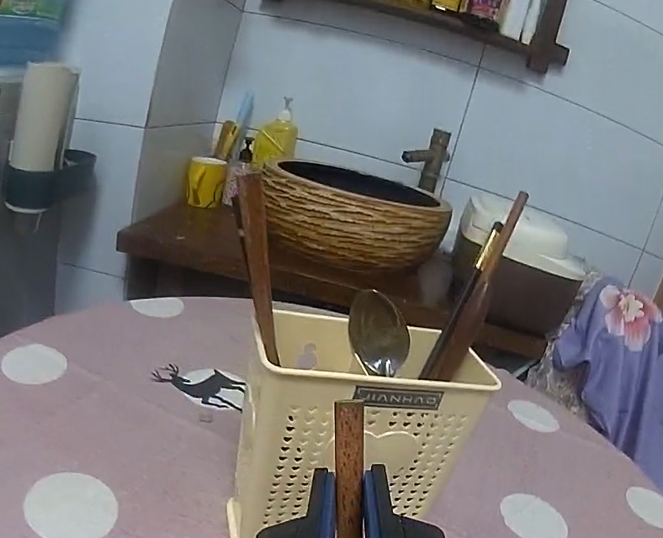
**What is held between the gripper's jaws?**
a brown wooden stick

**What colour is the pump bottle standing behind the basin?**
The pump bottle is yellow.

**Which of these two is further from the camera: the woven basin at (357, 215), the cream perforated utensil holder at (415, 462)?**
the woven basin

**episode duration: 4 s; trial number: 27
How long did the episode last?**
4 s

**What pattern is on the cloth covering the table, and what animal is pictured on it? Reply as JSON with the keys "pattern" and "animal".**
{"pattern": "polka dots", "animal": "deer"}

